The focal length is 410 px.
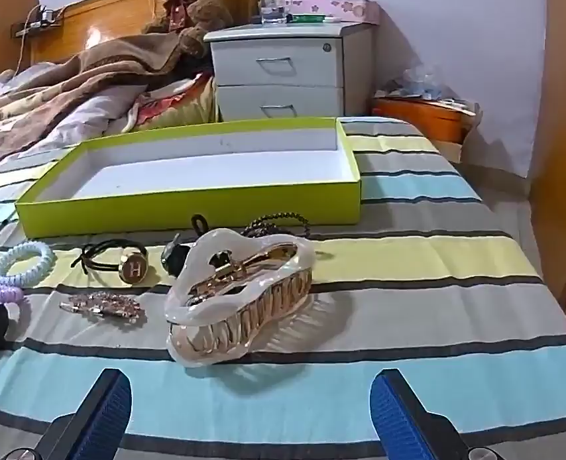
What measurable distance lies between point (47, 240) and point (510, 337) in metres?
0.336

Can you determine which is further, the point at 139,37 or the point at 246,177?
the point at 139,37

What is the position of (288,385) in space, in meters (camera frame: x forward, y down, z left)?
(0.174, 0.069, -0.003)

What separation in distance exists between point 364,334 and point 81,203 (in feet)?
0.720

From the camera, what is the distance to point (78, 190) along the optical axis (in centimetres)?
36.5

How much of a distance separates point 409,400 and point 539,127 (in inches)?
56.77

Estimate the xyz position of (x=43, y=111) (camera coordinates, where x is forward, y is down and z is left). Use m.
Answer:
(0.958, -0.346, 0.651)

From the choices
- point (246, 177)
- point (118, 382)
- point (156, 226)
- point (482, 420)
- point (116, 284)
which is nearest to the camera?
point (118, 382)

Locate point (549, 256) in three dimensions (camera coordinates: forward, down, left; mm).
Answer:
(875, 49, -680)

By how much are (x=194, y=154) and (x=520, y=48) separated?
128.6cm

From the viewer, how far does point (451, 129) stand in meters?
1.175

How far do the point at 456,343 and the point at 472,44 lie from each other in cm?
135.8

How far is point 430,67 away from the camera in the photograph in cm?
130.0

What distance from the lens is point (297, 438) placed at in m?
0.150

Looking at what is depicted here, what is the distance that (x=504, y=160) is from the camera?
4.414ft

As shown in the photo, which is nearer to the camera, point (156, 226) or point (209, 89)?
point (156, 226)

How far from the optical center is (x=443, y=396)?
0.162 meters

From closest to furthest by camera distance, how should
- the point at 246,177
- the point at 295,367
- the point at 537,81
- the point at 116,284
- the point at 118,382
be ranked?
the point at 118,382 → the point at 295,367 → the point at 116,284 → the point at 246,177 → the point at 537,81

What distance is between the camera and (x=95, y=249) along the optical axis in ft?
0.887

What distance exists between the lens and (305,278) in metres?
0.211

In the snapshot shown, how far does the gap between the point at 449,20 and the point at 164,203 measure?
52.46 inches

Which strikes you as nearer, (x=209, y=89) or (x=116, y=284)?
(x=116, y=284)

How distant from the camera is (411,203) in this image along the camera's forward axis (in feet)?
1.012
